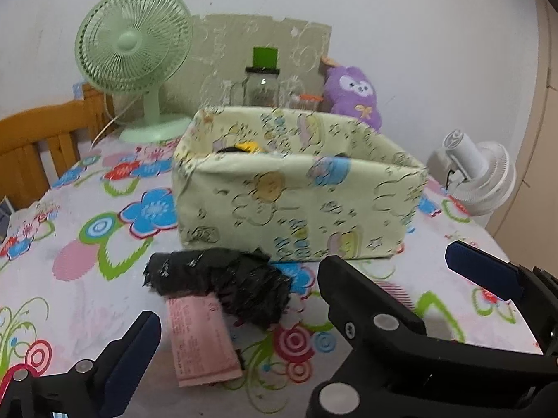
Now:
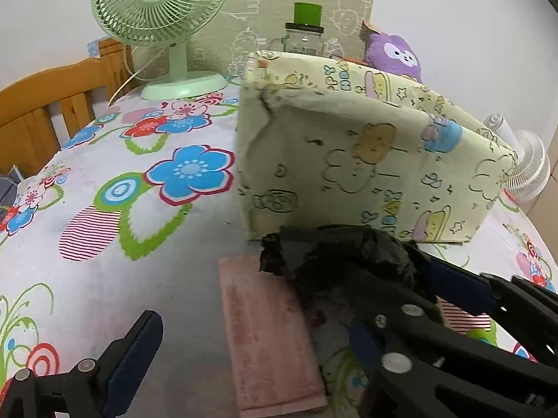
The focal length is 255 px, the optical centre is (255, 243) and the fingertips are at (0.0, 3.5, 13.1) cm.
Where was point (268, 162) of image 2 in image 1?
[192, 208]
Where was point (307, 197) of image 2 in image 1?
[226, 231]
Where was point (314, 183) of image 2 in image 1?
[229, 220]
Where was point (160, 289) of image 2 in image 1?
[127, 300]
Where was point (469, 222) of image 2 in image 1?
[388, 238]
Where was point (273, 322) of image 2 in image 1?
[200, 318]
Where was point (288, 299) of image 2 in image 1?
[211, 302]
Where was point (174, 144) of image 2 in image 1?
[143, 187]
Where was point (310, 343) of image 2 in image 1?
[227, 331]
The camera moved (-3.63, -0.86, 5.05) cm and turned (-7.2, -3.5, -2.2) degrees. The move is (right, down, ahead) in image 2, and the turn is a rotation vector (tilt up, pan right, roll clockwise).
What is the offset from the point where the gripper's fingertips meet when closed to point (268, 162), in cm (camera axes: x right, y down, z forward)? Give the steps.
In image 1: (192, 208)
Lens distortion: small
Without the rotation = (192, 208) rotated by (7.2, 3.5, 2.2) degrees = (209, 173)
Disparity in x = 209 - 268 = -59 px
Pixels from centre = 209 - 255 = -46 px
Depth = (focal length * move right - pixels from centre * move ahead) / disparity = (255 * (-3.63) - (-46) * 5.05) / (-59) = (-925.65 - (-232.3)) / (-59) = -693.35 / (-59) = 11.8 cm
Right of the camera: about 0.6 cm
Down from the camera: about -3.9 cm
Offset = (right, down, depth) - fingertips = (0.6, -3.9, 11.8) - (0.0, 3.5, 13.1) = (0.6, -7.4, -1.3) cm
Between the fingers? no
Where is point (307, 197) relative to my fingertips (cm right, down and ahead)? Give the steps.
In image 1: (226, 231)
Lens distortion: small
Without the rotation = (226, 231) rotated by (7.2, 3.5, 2.2) degrees = (243, 198)
Disparity in x = 243 - 307 = -64 px
Pixels from centre = 243 - 255 = -12 px
Depth = (focal length * move right - pixels from centre * move ahead) / disparity = (255 * (-3.63) - (-12) * 5.05) / (-64) = (-925.65 - (-60.6)) / (-64) = -865.05 / (-64) = 13.5 cm
Right of the camera: about 2.9 cm
Down from the camera: about -2.5 cm
Offset = (right, down, depth) - fingertips = (2.9, -2.5, 13.5) - (0.0, 3.5, 13.1) = (2.9, -6.0, 0.4) cm
Between the fingers? no
